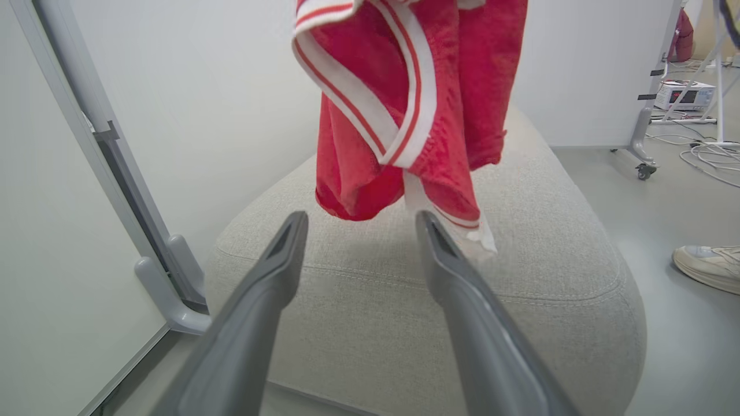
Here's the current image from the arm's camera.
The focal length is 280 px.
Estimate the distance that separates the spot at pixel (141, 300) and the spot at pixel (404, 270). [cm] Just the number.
57.6

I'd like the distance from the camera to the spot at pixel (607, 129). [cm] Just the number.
121.9

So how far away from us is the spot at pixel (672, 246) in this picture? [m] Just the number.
0.740

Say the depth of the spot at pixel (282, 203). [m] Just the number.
0.449

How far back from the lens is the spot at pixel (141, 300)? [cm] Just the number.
55.6

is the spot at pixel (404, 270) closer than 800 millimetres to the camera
Yes

